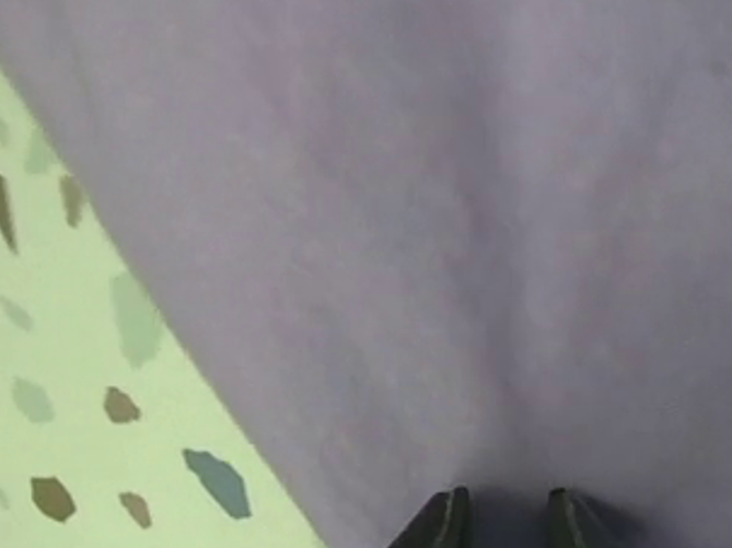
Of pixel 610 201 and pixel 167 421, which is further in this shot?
pixel 167 421

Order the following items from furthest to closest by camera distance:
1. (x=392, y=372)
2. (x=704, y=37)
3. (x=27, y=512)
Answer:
1. (x=27, y=512)
2. (x=392, y=372)
3. (x=704, y=37)

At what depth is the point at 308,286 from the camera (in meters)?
0.171

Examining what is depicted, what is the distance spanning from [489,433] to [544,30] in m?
0.062

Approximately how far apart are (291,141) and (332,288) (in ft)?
0.083

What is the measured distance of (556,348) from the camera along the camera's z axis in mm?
138

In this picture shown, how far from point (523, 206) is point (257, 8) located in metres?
0.057

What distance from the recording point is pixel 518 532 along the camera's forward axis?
149 mm

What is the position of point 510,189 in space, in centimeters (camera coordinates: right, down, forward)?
(2.1, -1.2, 13.8)

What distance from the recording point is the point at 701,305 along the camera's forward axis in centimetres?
12.2

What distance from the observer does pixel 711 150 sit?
0.118m

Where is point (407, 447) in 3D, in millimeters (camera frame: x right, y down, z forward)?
(7, 30, 164)

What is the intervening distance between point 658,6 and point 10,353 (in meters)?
0.180

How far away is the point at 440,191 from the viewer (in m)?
0.147

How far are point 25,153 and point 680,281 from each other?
0.151 m

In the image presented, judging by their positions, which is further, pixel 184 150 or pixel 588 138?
pixel 184 150

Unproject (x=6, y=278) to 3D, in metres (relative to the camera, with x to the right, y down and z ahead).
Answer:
(-0.082, 0.002, 0.235)

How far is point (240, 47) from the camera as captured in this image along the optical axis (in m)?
0.168

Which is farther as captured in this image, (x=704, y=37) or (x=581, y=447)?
(x=581, y=447)

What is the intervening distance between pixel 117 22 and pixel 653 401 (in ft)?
0.388

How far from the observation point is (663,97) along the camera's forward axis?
0.120 meters

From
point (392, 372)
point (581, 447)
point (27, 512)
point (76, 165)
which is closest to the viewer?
point (581, 447)

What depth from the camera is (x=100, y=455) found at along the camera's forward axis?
228 mm
